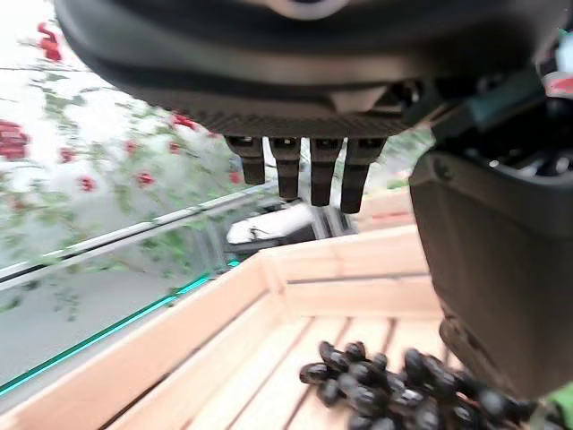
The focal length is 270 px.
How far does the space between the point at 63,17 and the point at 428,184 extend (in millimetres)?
80

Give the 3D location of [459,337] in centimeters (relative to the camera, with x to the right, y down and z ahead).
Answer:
(5.4, 3.7, 9.0)

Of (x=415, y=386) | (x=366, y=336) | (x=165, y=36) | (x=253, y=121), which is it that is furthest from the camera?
(x=366, y=336)

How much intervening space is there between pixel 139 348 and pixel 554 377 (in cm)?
32.9

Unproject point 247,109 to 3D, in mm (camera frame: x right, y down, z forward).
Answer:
(-12, -26, 62)

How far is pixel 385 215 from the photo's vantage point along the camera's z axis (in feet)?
2.29

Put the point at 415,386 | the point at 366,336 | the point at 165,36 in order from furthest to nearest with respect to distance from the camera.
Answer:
the point at 366,336, the point at 415,386, the point at 165,36

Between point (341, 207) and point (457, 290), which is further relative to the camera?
point (341, 207)

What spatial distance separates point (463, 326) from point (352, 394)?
175 millimetres

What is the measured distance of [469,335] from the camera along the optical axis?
87 mm

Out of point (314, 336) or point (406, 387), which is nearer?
point (406, 387)

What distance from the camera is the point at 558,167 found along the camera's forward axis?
0.165 ft

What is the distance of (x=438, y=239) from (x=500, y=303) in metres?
0.02

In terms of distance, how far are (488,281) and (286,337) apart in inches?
13.95

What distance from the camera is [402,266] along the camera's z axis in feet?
1.13

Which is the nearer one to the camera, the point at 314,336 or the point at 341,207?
the point at 341,207

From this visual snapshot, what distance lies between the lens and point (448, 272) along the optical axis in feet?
0.25

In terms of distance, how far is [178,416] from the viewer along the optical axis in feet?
0.96

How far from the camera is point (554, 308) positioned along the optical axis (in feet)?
0.20

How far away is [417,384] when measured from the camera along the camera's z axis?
0.23m

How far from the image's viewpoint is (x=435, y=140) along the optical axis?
64 millimetres

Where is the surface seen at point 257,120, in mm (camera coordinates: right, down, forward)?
(-10, -26, 69)

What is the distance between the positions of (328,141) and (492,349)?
0.10 meters
